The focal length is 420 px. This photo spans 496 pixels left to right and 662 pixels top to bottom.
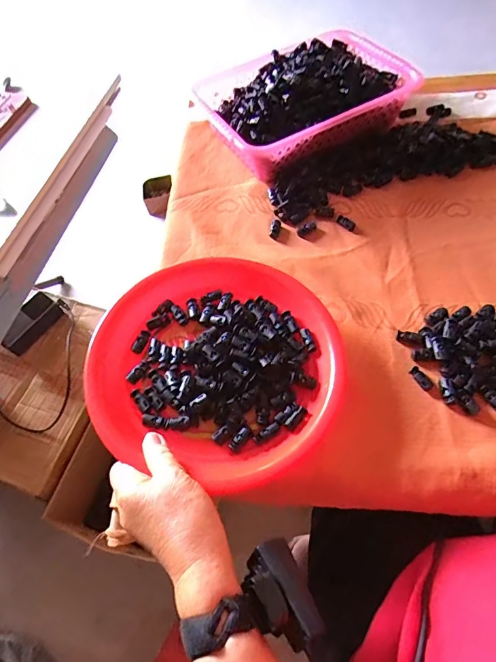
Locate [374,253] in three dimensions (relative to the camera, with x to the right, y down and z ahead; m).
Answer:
(0.163, -0.101, 0.537)

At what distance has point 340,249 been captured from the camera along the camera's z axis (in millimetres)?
547

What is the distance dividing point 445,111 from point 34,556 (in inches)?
45.02

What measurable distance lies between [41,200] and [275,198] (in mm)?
351

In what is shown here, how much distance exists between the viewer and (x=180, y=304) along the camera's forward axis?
482 mm

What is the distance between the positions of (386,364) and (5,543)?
863mm

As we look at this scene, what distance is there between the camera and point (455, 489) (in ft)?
1.282

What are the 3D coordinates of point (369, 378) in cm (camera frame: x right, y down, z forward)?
(12.8, 5.0, 43.7)

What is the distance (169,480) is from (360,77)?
2.009 ft

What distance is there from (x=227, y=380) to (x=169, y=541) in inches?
6.22

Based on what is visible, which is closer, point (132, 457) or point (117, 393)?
point (132, 457)

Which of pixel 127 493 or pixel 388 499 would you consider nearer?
pixel 127 493

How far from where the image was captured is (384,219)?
57.6 cm

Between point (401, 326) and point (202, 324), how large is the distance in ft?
0.756

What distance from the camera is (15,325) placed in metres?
0.820

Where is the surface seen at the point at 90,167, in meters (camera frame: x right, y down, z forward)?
(-0.291, -0.301, 0.765)

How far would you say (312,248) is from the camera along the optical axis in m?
0.550

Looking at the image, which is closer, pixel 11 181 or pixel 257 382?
pixel 257 382

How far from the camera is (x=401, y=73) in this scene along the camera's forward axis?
62.5 cm

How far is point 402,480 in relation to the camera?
0.394 meters

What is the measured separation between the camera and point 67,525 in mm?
707

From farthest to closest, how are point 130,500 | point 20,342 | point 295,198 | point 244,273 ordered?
point 20,342
point 295,198
point 244,273
point 130,500

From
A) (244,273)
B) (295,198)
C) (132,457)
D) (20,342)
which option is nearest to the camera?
(132,457)
